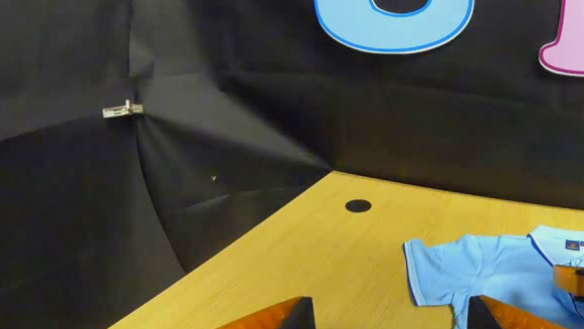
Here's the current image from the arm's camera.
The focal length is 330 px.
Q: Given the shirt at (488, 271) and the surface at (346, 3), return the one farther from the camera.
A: The surface at (346, 3)
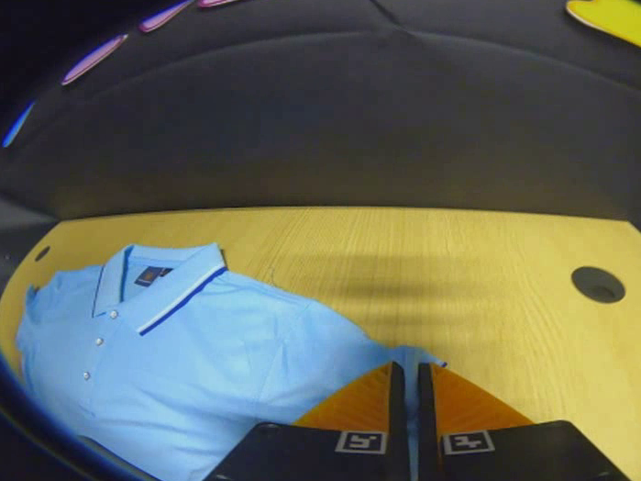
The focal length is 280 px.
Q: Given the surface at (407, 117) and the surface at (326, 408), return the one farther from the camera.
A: The surface at (407, 117)
